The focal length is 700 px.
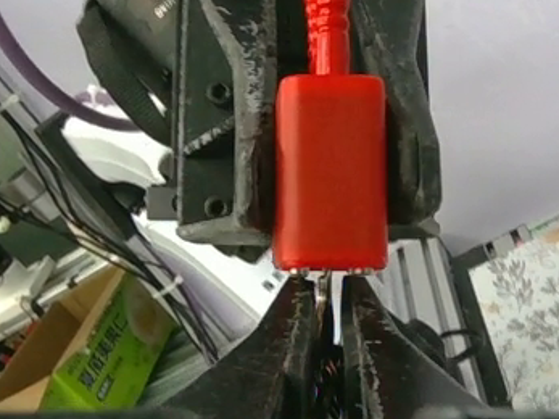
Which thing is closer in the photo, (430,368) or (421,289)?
(430,368)

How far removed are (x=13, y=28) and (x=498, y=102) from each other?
489 mm

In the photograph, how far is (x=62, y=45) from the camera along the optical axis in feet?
2.285

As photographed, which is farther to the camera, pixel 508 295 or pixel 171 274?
pixel 171 274

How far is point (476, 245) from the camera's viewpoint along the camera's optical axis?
0.780m

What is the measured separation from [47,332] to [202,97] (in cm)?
86.1

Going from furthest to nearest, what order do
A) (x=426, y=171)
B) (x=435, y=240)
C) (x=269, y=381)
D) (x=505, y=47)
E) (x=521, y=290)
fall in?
(x=435, y=240) > (x=505, y=47) > (x=521, y=290) > (x=426, y=171) > (x=269, y=381)

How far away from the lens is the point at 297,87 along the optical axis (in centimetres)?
10.9

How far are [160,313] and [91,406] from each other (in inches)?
6.91

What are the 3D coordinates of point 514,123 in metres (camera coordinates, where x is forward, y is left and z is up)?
(0.722, -0.250, 0.091)

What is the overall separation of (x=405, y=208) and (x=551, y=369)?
494mm

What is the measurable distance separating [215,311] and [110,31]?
597 millimetres

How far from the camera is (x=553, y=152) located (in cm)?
73.4

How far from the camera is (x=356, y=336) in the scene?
108 millimetres

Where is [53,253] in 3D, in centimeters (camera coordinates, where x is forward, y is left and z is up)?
(144.4, 45.1, -8.9)

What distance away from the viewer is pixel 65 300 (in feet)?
3.293

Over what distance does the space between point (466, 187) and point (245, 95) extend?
67.2cm

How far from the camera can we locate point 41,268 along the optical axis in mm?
1407

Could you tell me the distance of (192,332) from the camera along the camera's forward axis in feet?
2.722

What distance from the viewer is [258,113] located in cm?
12.0

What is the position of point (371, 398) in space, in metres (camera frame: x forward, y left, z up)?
(0.082, -0.011, -0.022)

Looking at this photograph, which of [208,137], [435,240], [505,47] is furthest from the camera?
[435,240]

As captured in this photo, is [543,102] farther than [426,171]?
Yes
